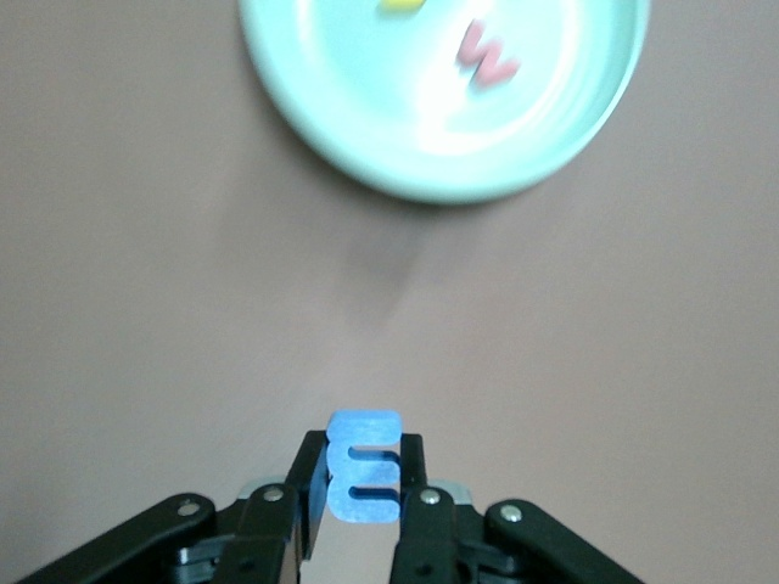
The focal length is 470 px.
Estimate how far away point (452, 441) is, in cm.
27.5
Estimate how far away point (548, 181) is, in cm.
26.9
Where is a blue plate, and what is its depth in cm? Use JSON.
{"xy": [374, 79], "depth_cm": 24.5}
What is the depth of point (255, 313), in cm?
25.4
